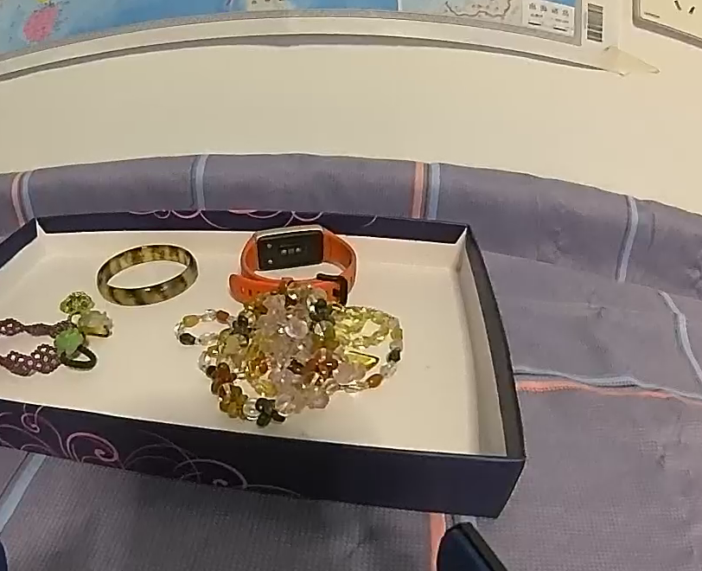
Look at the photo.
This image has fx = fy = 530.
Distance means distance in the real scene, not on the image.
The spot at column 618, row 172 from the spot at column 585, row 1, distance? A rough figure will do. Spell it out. One hundred thirty-two millimetres
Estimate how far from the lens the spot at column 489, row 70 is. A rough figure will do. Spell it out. Three hundred fifty-eight millimetres
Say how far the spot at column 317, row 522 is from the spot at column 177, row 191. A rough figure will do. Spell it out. Two hundred ninety-eight millimetres
